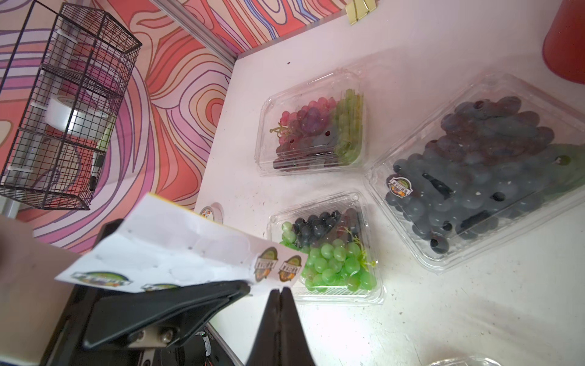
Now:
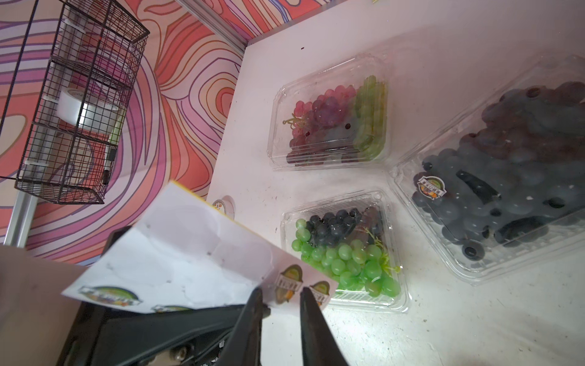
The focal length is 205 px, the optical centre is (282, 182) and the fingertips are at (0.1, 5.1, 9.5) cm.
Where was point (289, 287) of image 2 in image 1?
[266, 266]
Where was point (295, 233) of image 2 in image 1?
[281, 235]
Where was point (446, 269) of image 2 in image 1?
[416, 262]
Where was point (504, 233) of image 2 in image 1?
[463, 227]
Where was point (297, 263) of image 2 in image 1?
[273, 246]
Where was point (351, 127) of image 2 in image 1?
[330, 134]
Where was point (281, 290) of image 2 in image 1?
[259, 271]
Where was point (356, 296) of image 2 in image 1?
[337, 291]
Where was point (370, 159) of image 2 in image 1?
[348, 164]
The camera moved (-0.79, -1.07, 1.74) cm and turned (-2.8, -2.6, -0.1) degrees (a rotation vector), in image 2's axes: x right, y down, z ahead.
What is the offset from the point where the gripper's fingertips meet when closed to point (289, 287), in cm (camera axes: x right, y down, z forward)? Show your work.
Match in image 1: (266, 266)
Lens distortion: small
With the camera's turn undone = (266, 266) rotated by (2.8, 2.6, 0.1) degrees = (275, 254)
Disparity in y = 254 − 287 = -33 px
Pixels from centre = 254 − 182 = 72 px
Depth = (focal length × move down − pixels from centre × move ahead) ÷ disparity = (205 × (-1.07) − 72 × 1.74) ÷ (-33) = (-219.35 − 125.28) ÷ (-33) = -344.63 ÷ (-33) = 10.4 cm
Right of the camera ≈ 0.3 cm
Down from the camera ≈ 5.0 cm
From the fingertips = (right, down, depth) − fingertips = (0.3, 5.0, 10.4) − (0.1, 5.1, 9.5) = (0.2, -0.1, 0.9) cm
If I closed now, would that point be between the fingertips? maybe
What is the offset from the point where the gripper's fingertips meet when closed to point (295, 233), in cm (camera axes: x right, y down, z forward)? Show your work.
Match in image 1: (281, 235)
Lens distortion: small
With the camera's turn undone = (281, 235) rotated by (2.8, 2.6, 0.1) degrees = (290, 224)
Disparity in y = 224 − 233 = -9 px, too small to triangulate
Estimated depth ≈ 34.4 cm
Right of the camera ≈ 2.1 cm
Down from the camera ≈ 7.9 cm
From the fingertips = (right, down, depth) − fingertips = (2.1, 7.9, 34.4) − (0.1, 5.1, 9.5) = (2.0, 2.8, 24.9) cm
If I closed now, would that point be between the fingertips? no
